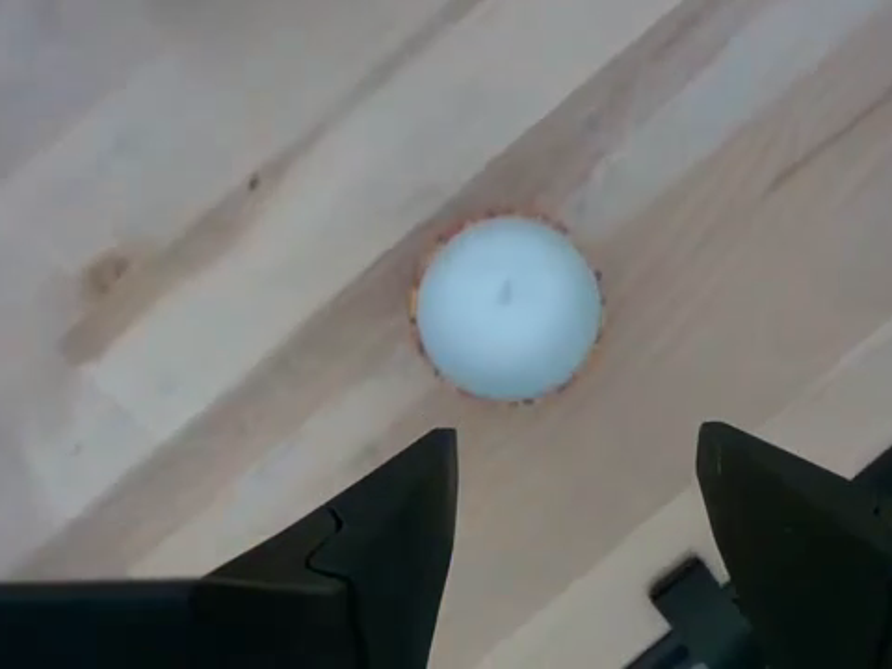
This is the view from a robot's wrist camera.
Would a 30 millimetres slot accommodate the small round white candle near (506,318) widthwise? No.
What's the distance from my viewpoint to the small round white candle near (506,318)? 18.7 centimetres.
